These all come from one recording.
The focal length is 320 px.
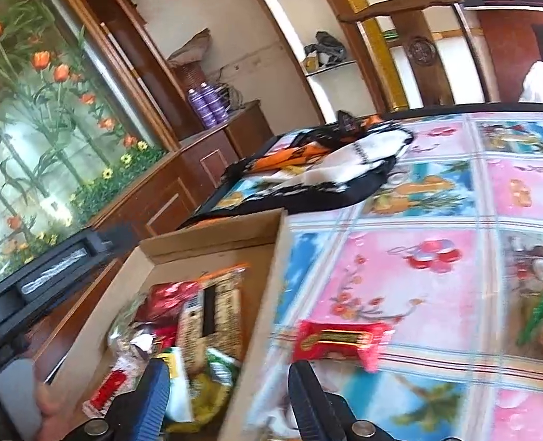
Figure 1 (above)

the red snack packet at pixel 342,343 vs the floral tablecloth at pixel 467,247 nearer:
red snack packet
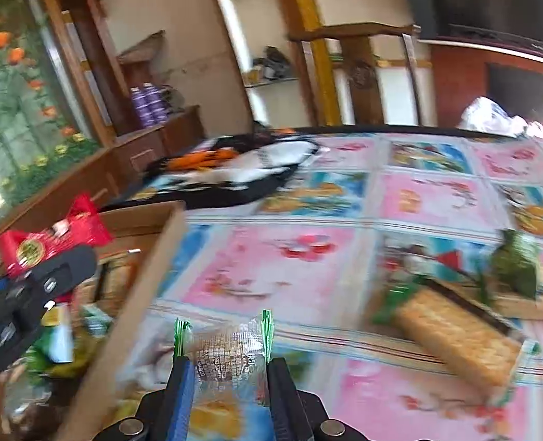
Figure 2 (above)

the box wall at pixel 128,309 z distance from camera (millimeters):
213
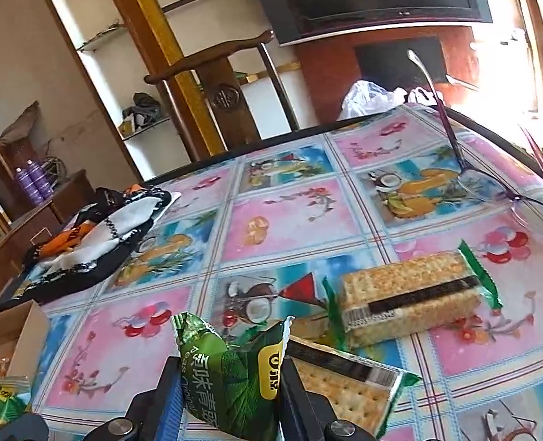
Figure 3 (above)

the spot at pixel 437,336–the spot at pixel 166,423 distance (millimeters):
158
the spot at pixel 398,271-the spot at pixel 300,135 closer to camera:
spot at pixel 398,271
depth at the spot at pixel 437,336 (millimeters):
163
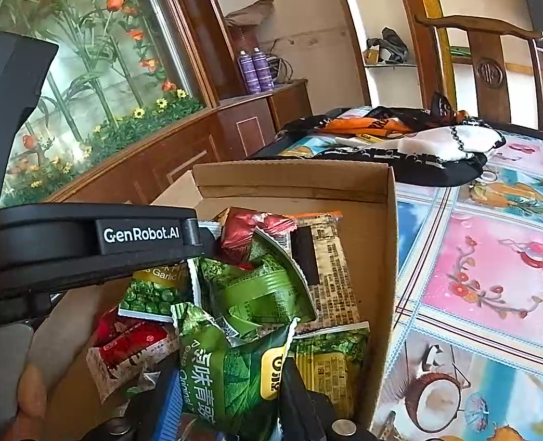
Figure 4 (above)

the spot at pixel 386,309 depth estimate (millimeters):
150
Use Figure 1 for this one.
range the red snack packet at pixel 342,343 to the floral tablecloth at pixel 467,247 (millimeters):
140
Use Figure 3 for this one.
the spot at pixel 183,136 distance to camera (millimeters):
1053
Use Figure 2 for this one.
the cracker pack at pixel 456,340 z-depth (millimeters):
158
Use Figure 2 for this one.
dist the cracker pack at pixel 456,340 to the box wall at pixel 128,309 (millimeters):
225
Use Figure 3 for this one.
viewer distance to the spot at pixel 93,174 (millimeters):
1586
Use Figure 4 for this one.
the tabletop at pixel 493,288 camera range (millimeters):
173
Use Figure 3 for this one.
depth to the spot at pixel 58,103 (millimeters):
1374
